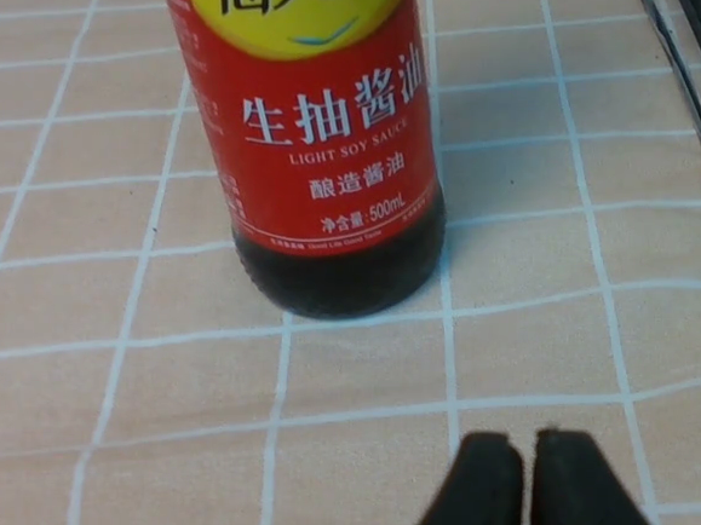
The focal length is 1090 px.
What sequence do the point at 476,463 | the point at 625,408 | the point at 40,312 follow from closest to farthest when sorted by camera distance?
1. the point at 476,463
2. the point at 625,408
3. the point at 40,312

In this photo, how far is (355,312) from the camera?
32.3 centimetres

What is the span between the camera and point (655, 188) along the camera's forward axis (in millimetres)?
355

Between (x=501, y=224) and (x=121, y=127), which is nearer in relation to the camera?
(x=501, y=224)

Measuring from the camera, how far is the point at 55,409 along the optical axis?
319mm

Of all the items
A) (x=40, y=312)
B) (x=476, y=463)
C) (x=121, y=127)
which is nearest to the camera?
(x=476, y=463)

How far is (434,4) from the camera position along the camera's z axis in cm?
46.0

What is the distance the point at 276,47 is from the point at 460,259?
0.356 ft

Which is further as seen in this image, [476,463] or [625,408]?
[625,408]

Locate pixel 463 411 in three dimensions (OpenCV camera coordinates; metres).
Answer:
(0.031, 0.041, 0.297)

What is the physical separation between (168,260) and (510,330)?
0.114 meters

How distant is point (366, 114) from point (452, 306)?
0.245 feet

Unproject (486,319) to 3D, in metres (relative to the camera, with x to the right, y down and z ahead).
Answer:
(0.040, 0.017, 0.322)

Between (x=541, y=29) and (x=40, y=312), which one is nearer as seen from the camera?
(x=40, y=312)

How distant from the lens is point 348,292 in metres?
0.315

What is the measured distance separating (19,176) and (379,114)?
172 millimetres

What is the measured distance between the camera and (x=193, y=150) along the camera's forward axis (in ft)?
1.321

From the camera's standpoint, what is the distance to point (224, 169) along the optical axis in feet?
0.990

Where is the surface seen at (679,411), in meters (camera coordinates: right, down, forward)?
(0.088, 0.040, 0.286)

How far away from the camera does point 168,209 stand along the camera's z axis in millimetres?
379

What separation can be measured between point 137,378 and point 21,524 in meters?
0.051

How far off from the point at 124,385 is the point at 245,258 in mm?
49

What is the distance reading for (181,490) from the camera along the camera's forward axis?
29.2 cm
